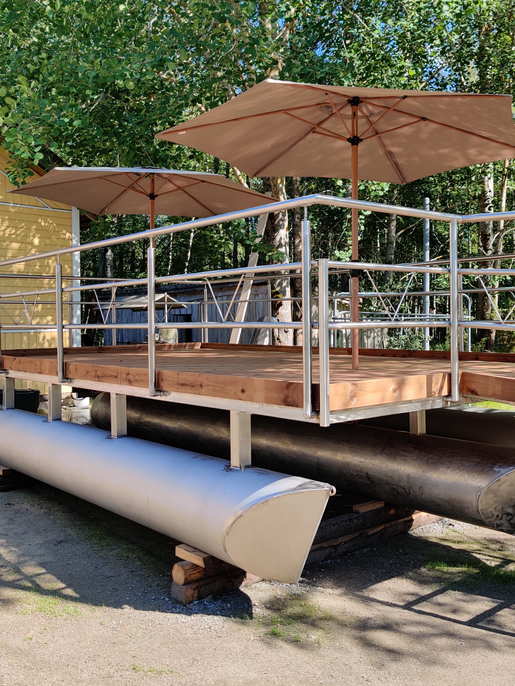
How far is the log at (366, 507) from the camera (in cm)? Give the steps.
Endpoints: (352, 510), (384, 502)
True size ≈ 23.4 cm
Apparent size = sqrt((384 - 352)^2 + (510 - 502)^2) = 33 px
Focal length ≈ 710 px
Distance = focal length * true size / apparent size = 710 * 23.4 / 33 = 503.5 cm
